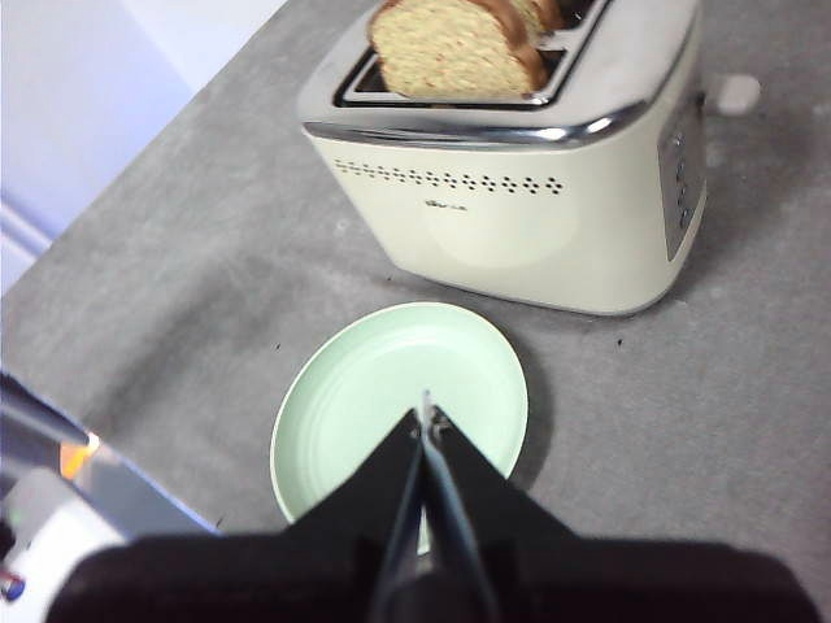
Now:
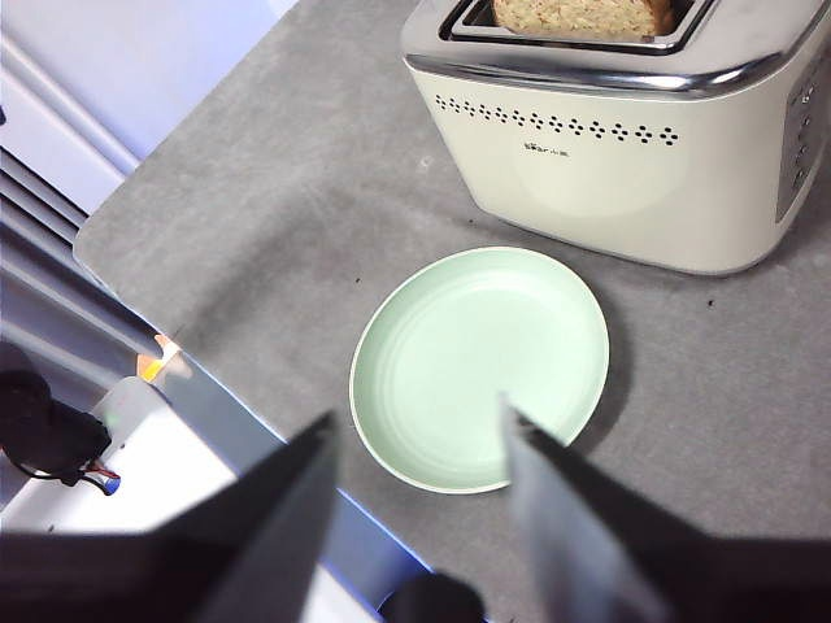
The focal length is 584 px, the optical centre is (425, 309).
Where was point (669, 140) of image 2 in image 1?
[554, 190]
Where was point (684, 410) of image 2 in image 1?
[605, 451]
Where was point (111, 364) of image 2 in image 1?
[28, 456]
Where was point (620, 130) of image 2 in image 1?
[509, 183]
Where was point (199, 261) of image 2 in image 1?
[111, 341]
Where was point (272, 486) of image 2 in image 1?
on the gripper
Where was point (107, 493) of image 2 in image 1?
[10, 600]
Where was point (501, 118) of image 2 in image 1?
[400, 178]
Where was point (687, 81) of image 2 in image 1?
[563, 132]
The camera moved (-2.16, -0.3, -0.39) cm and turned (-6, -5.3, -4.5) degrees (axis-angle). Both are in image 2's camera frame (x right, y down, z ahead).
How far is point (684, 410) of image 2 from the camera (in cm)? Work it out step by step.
Match in image 1: (605, 451)
Lens distortion: small
Without the rotation = (605, 451) rotated by (6, 5.3, 4.5) degrees = (652, 407)
Shift in x = 652 - 684 = -32 px
Pixels from centre = 652 - 425 = 227 px
Depth = (focal length * move right - pixels from centre * move ahead) / shift = (584 * (-2.16) - 227 * (-0.39)) / (-32) = (-1261.44 - (-88.53)) / (-32) = -1172.91 / (-32) = 36.7 cm
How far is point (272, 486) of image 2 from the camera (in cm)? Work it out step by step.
Match in image 1: it moves with the camera, so can't triangulate
Estimated depth ≈ 9.2 cm
